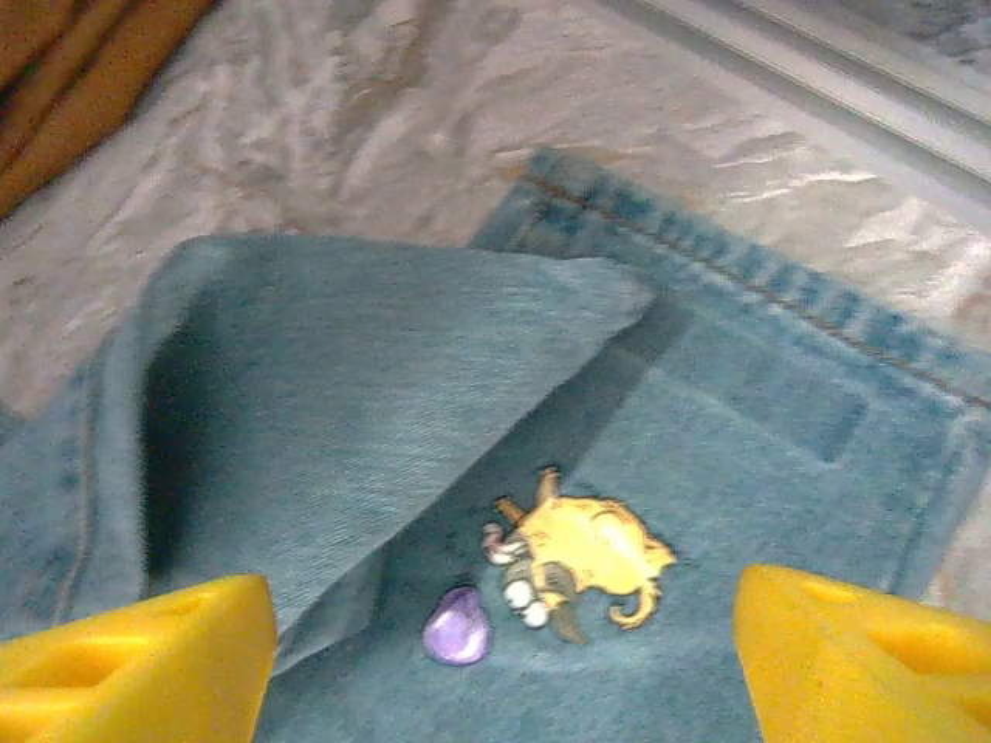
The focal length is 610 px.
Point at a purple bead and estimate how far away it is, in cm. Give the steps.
Position in the image: (460, 627)
Edge pixels: (456, 588), (456, 666)
Size in pixels = 666 - 588 = 78 px
Real size ≈ 2.4 cm
Distance from the camera = focal length × real size / size in pixels = 610 × 2.4 / 78 = 18.8 cm
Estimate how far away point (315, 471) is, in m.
0.174
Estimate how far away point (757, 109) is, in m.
0.204
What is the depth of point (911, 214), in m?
0.189
